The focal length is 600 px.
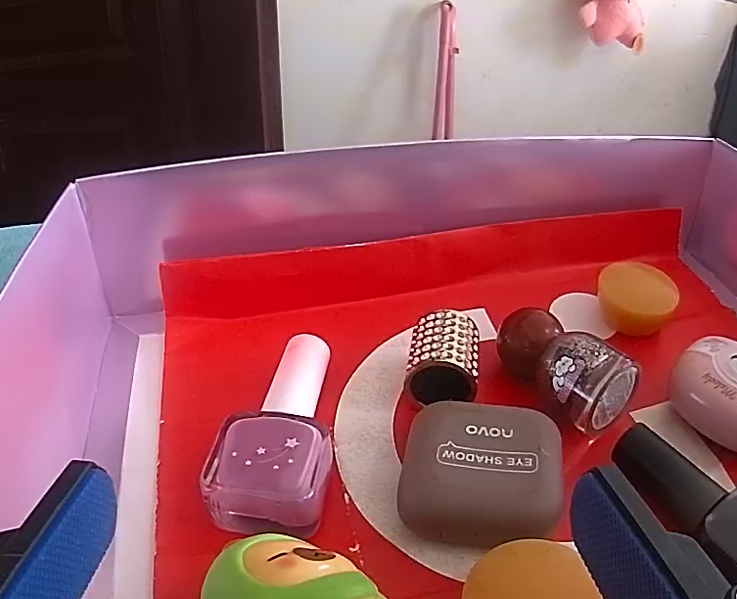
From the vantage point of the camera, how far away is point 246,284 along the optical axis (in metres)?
0.241

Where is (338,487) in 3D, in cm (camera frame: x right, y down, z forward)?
(-0.9, 5.8, 17.9)

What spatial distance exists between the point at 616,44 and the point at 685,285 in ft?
3.719

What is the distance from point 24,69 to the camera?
84.1 cm

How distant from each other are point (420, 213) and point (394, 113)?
100.3 cm

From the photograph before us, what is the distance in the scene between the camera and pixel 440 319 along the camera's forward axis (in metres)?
0.214

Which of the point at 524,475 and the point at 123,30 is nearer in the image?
the point at 524,475

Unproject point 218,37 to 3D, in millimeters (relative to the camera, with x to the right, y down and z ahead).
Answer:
(-210, -375, 786)

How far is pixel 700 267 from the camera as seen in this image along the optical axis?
0.277m

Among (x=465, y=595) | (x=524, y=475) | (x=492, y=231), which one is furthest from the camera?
(x=492, y=231)

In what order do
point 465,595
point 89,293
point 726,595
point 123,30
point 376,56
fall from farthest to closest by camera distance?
point 376,56 > point 123,30 > point 89,293 > point 465,595 > point 726,595

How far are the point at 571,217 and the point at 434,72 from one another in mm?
983

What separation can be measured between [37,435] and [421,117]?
1.151 metres

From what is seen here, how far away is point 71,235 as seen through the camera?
206 millimetres

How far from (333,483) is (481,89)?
1.145 metres

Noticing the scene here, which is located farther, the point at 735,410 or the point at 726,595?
the point at 735,410

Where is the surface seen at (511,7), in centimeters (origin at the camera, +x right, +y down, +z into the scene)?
(29.3, -58.8, 109.5)

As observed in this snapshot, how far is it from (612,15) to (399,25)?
433 mm

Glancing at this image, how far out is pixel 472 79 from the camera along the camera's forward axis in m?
1.172

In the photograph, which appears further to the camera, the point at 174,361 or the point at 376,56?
the point at 376,56

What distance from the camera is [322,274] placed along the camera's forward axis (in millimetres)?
247

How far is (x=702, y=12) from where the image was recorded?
45.21 inches

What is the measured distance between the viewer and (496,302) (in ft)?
0.836
